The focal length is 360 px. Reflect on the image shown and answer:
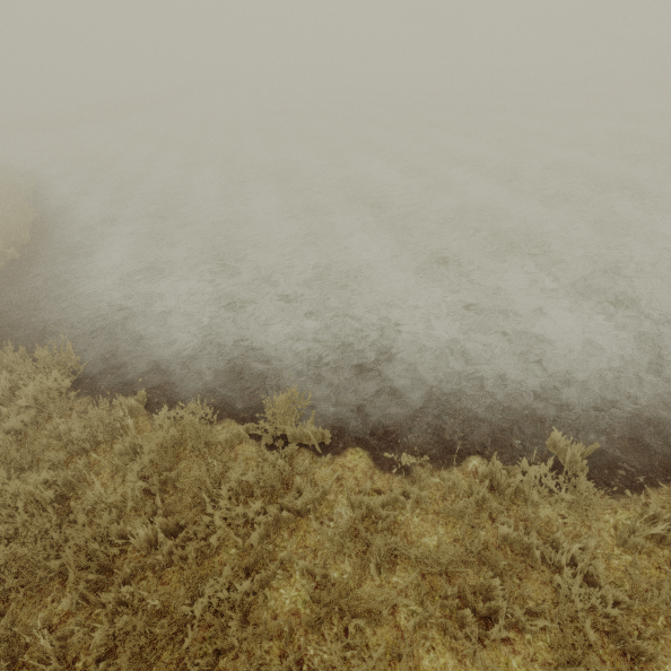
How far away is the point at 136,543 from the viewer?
3.57 m

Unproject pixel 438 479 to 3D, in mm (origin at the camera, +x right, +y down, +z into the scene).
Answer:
(1168, 1629, 4170)

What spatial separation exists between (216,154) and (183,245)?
1237 centimetres

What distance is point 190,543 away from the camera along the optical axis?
11.4 feet

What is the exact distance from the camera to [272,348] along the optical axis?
250 inches

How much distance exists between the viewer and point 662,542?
350 centimetres

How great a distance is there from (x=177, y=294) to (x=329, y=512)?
614 centimetres

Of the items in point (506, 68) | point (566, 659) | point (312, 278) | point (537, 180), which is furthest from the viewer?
point (506, 68)

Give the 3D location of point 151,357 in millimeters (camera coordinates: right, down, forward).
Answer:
(-3263, 382, 6329)

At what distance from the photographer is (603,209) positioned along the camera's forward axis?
32.5 ft

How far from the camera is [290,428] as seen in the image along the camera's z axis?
4.58 meters

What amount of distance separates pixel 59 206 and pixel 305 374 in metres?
14.6

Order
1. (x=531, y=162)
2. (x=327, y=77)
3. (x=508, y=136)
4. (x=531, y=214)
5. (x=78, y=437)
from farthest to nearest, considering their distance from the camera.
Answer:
(x=327, y=77), (x=508, y=136), (x=531, y=162), (x=531, y=214), (x=78, y=437)

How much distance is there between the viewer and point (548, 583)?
3.35 meters

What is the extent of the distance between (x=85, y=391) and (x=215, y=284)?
3.57m

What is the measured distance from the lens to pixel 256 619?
3280 mm

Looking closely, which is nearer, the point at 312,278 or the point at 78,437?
the point at 78,437

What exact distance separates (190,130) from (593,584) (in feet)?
108

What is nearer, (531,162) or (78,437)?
(78,437)

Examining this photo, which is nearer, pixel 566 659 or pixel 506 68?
pixel 566 659

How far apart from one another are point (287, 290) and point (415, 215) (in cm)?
509

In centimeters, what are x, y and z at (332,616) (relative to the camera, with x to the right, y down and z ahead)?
(-3, 250, 327)
